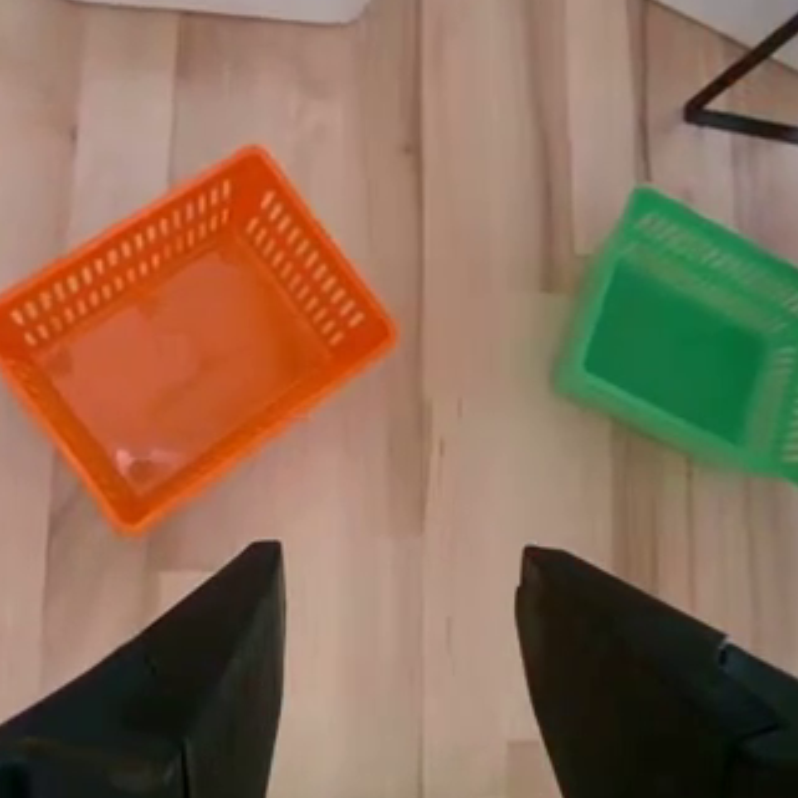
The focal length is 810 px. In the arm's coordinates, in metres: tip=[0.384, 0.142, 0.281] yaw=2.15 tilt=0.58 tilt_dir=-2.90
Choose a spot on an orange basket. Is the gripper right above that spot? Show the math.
Orange basket: at (182, 336)
Going straight down, the gripper lands at: (231, 578)
Error right in the image ≈ -0.027 m
Error up in the image ≈ 0.117 m
Image right, in the arm's axes = (cos(yaw), sin(yaw)) = (cos(2.15), sin(2.15)) = (-0.547, 0.837)
Image up, in the arm's axes = (-sin(yaw), cos(yaw)) = (-0.837, -0.547)
Move = error right * image right + error up * image up = -0.027 * (-0.547, 0.837) + 0.117 * (-0.837, -0.547) = (-0.083, -0.087) m
Target = tip + move = (0.384, 0.142) + (-0.083, -0.087) = (0.301, 0.055) m
Length of the move = sqrt((-0.083)^2 + (-0.087)^2) = 0.120 m
Lined up (within 0.02 m)? 0.120 >= 0.02, so no
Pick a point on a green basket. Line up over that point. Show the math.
Green basket: at (714, 341)
Going straight down, the gripper lands at: (231, 578)
Error right in the image ≈ 0.281 m
Error up in the image ≈ 0.139 m
Image right, in the arm's axes = (cos(yaw), sin(yaw)) = (cos(2.15), sin(2.15)) = (-0.547, 0.837)
Image up, in the arm's axes = (-sin(yaw), cos(yaw)) = (-0.837, -0.547)
Move = error right * image right + error up * image up = 0.281 * (-0.547, 0.837) + 0.139 * (-0.837, -0.547) = (-0.270, 0.159) m
Target = tip + move = (0.384, 0.142) + (-0.270, 0.159) = (0.114, 0.301) m
Length of the move = sqrt((-0.270)^2 + 0.159^2) = 0.313 m
Lined up to begin with (within 0.02 m)? 0.313 >= 0.02, so no
